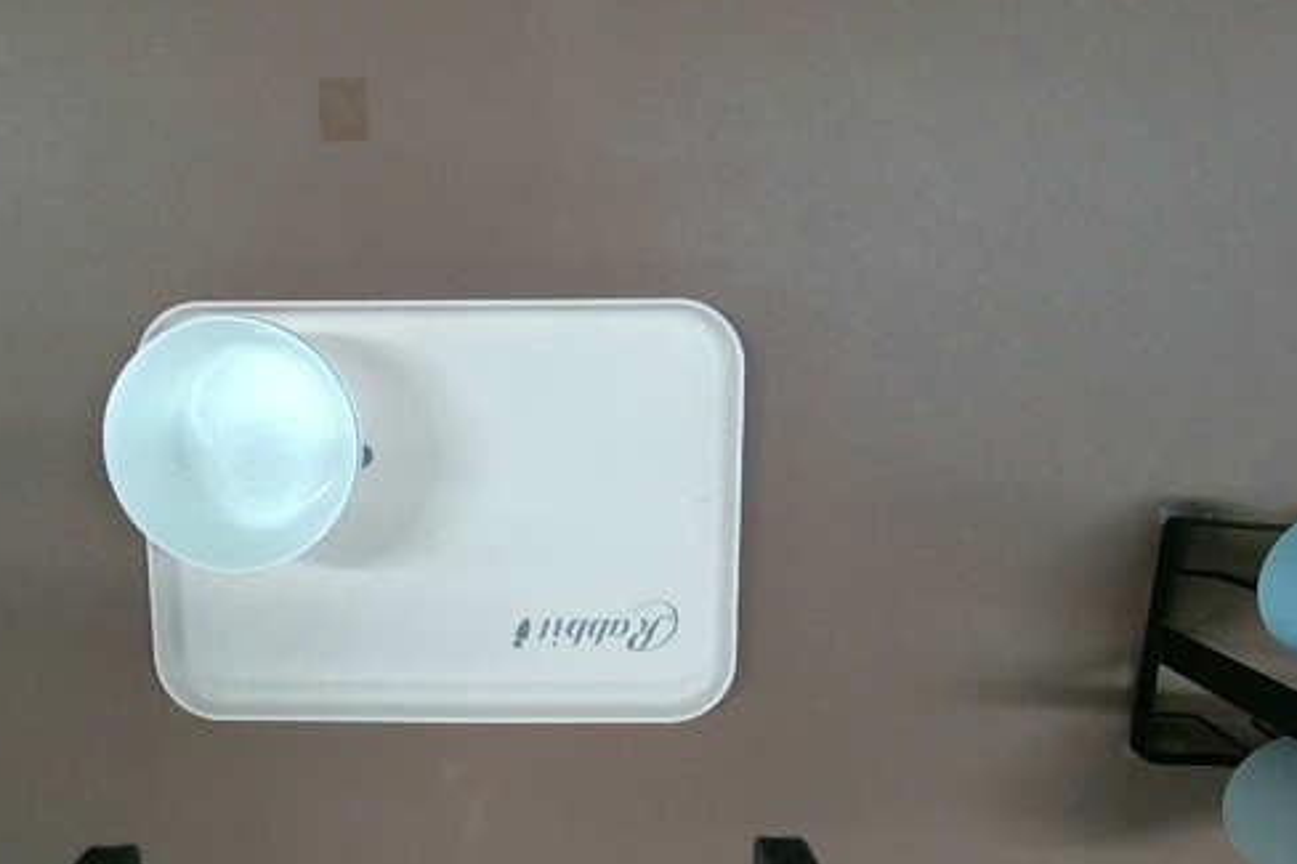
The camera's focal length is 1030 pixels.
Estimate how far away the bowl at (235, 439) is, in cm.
48.4
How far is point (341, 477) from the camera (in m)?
0.488
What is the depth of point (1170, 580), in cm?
52.6
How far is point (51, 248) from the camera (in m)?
0.519
